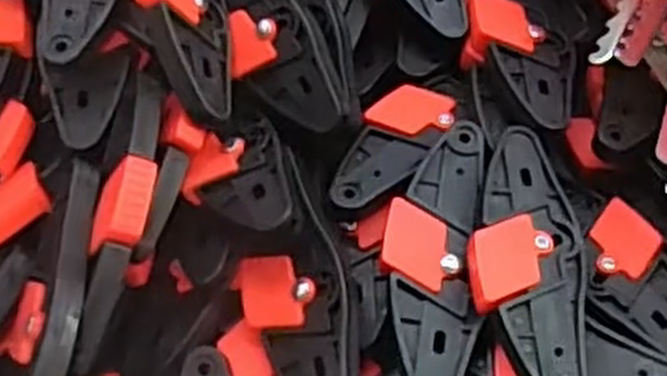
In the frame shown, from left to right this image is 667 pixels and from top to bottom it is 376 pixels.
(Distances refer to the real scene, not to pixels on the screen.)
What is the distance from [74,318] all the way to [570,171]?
238 millimetres

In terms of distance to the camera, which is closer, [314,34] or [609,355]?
[609,355]

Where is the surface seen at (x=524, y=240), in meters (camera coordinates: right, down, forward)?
(0.077, 0.021, 0.371)

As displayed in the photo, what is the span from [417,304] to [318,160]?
86 mm

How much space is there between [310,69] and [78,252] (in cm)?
12.3

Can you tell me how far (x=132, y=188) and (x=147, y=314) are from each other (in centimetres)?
6.6

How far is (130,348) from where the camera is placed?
389 millimetres

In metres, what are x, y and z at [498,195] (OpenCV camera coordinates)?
(0.069, 0.003, 0.382)

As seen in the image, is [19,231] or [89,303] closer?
[89,303]

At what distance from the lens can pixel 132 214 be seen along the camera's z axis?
355 millimetres

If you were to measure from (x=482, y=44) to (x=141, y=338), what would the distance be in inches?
7.90

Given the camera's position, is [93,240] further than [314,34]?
No

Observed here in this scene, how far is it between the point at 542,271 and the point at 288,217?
0.339 feet

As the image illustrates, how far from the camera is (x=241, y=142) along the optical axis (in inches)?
15.77

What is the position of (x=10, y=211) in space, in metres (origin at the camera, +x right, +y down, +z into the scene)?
(-0.137, 0.010, 0.401)

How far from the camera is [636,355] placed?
1.173ft

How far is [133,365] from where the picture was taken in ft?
1.261

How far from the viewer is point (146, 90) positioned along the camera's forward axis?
1.268 ft

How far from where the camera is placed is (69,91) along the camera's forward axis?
0.415m

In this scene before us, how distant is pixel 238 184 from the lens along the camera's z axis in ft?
1.266

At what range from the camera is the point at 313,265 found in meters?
0.375
